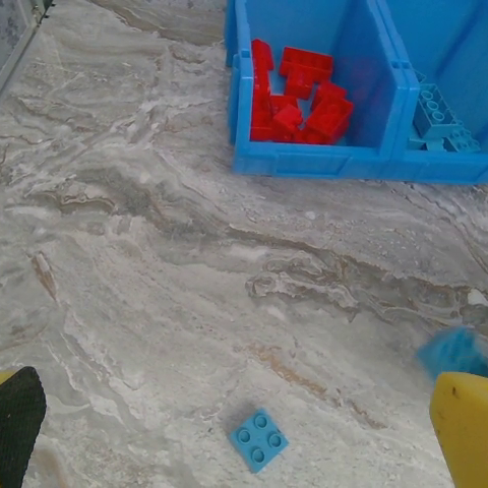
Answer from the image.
Could a parallel gripper set to 0.014 m close around the square lego near <258, 440>? Answer yes or no.
Answer:
No.
Say the depth of the square lego near <258, 440>. [meters]
Answer:
That's 0.288 m.
